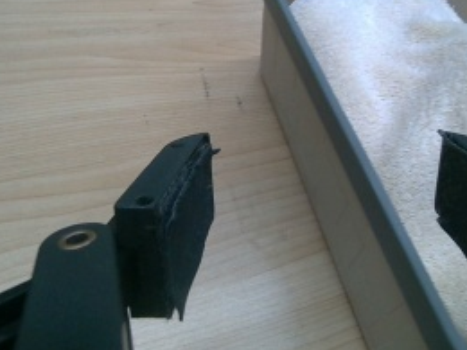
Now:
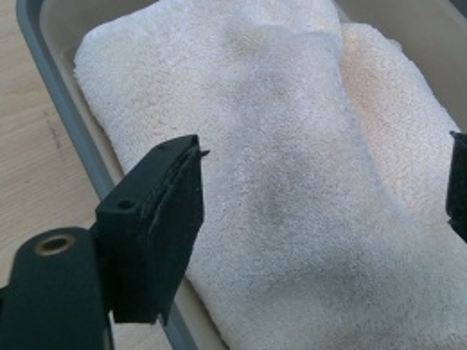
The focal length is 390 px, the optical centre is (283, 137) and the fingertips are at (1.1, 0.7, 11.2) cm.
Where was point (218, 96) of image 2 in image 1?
[404, 59]
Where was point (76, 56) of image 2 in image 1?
[295, 2]
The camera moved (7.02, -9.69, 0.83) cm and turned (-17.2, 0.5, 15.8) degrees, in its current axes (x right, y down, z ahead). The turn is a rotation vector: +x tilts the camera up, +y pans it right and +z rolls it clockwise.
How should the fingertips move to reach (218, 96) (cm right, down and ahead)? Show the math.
Same point in image 1: (404, 59)
Lens distortion: small
With the camera's turn undone = (404, 59) rotated by (17.2, -0.5, -15.8) degrees = (369, -108)
Parallax in y = -108 - 96 = -204 px
Pixels from centre = -108 - 137 = -245 px
Depth = (focal length * move down - pixels from centre * move ahead) / parallax = (390 * (-9.69) - (-245) * 0.83) / (-204) = (-3779.1 - (-203.35)) / (-204) = -3575.75 / (-204) = 17.5 cm
Right of the camera = (x - centre x) * depth / focal length = (218 - 283) * 17.5 / 390 = -2.9 cm
Down from the camera = (y - centre y) * depth / focal length = (96 - 137) * 17.5 / 390 = -1.8 cm
From the fingertips = (right, down, depth) - fingertips = (-2.9, -1.8, 17.5) - (1.1, 0.7, 11.2) = (-4.0, -2.5, 6.3) cm
Would the fingertips close on that exact spot? no
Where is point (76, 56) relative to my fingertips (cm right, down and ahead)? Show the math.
Same point in image 1: (295, 2)
Lens distortion: small
With the camera's turn undone = (295, 2) rotated by (17.2, -0.5, -15.8) degrees = (232, -145)
Parallax in y = -145 - 56 = -201 px
Pixels from centre = -145 - 137 = -282 px
Depth = (focal length * move down - pixels from centre * move ahead) / parallax = (390 * (-9.69) - (-282) * 0.83) / (-201) = (-3779.1 - (-234.06)) / (-201) = -3545.04 / (-201) = 17.6 cm
Right of the camera = (x - centre x) * depth / focal length = (76 - 283) * 17.6 / 390 = -9.3 cm
Down from the camera = (y - centre y) * depth / focal length = (56 - 137) * 17.6 / 390 = -3.7 cm
From the fingertips = (right, down, depth) - fingertips = (-9.3, -3.7, 17.6) - (1.1, 0.7, 11.2) = (-10.4, -4.4, 6.4) cm
Would the fingertips close on that exact spot? no
